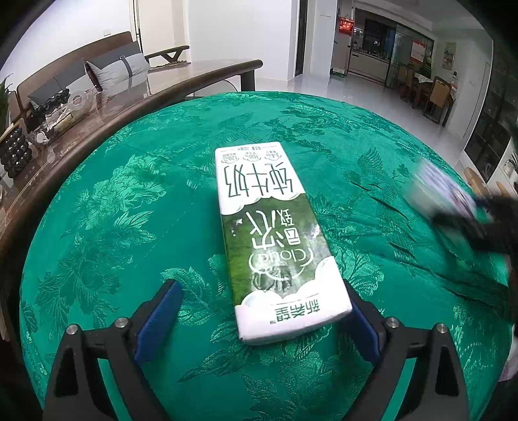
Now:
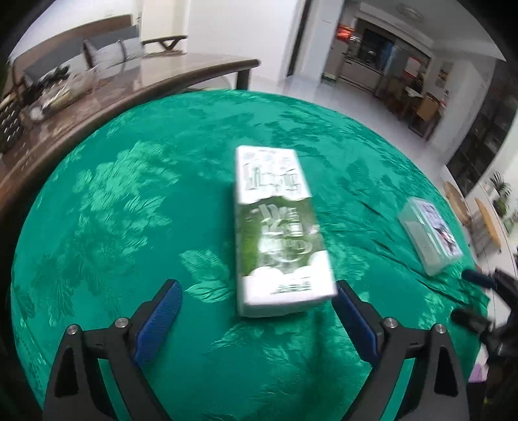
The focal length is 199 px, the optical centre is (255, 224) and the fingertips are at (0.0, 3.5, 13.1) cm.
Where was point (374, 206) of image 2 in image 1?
[390, 202]
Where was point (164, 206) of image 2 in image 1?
[150, 221]
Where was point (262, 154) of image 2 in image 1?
[244, 153]
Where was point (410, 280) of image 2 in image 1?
[435, 288]
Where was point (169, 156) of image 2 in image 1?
[160, 168]
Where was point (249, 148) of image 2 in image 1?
[230, 148]
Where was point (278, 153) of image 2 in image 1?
[263, 148]
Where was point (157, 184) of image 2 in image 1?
[145, 199]
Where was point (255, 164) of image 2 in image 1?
[237, 165]
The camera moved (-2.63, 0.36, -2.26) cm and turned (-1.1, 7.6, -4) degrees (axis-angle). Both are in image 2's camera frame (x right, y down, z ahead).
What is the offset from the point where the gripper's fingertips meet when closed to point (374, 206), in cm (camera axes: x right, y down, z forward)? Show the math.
Match in image 1: (390, 202)
Lens distortion: too large to triangulate
Estimated depth ≈ 19.8 cm
Right of the camera ≈ 13.6 cm
Down from the camera ≈ -2.0 cm
From the fingertips = (right, down, depth) - fingertips = (13.6, -2.0, 19.8) - (0.0, 3.5, 13.1) = (13.6, -5.5, 6.7) cm
Is that point where the fingertips would close? no
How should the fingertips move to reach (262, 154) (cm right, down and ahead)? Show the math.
Match in image 1: (244, 153)
Lens distortion: small
Corrected for the turn = (244, 153) rotated by (1.1, -7.6, 4) degrees = (222, 146)
Disparity in x = 222 - 262 = -40 px
Pixels from centre = 222 - 255 = -33 px
Depth = (focal length × move right - pixels from centre × move ahead) / disparity = (199 × (-2.63) - (-33) × (-2.26)) / (-40) = (-523.37 - 74.58) / (-40) = -597.95 / (-40) = 14.9 cm
Right of the camera ≈ 0.5 cm
Down from the camera ≈ -5.4 cm
From the fingertips = (right, down, depth) - fingertips = (0.5, -5.4, 14.9) - (0.0, 3.5, 13.1) = (0.5, -8.9, 1.8) cm
Is that point where the fingertips would close? no
